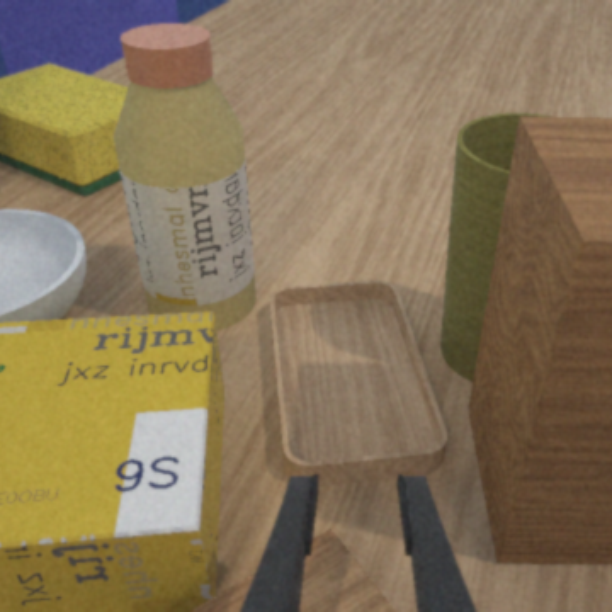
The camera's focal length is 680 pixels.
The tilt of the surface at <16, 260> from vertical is 41 deg.
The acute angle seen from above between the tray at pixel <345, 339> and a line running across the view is 85 deg.
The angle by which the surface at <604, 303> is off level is 90 deg.
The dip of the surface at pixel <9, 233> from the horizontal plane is 73 deg.
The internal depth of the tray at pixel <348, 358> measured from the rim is 0.009 meters.
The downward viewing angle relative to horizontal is 37 deg.
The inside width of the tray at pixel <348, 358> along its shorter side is 0.052 meters.
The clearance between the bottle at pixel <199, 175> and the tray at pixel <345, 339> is 0.010 meters.
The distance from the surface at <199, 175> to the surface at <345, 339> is 0.088 meters.
